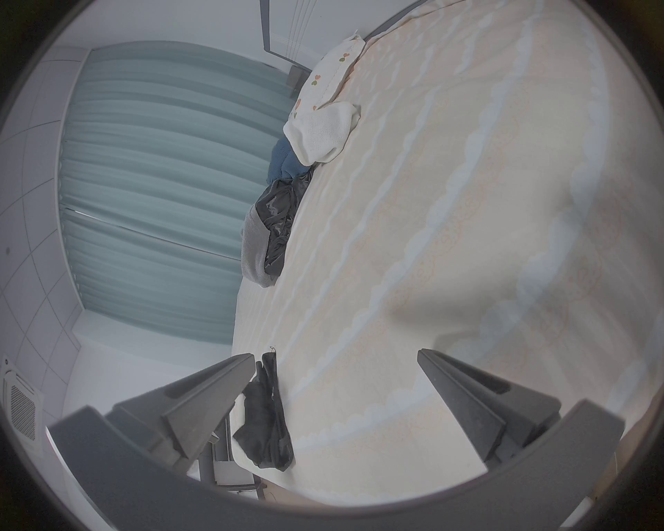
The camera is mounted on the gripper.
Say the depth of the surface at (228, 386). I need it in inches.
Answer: 2.4in
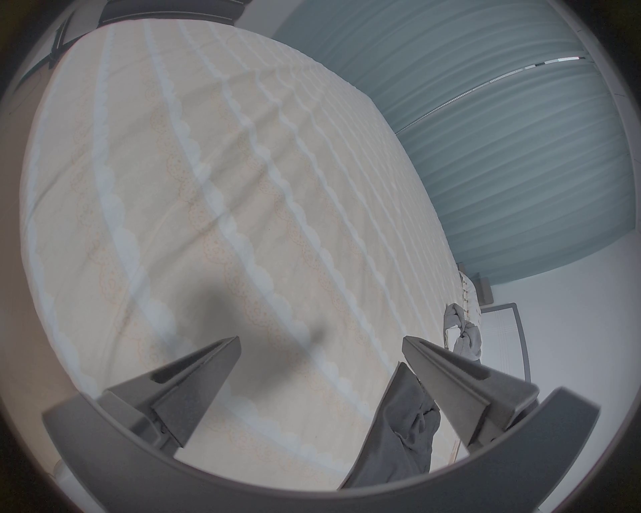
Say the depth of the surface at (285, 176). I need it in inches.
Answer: 7.1in
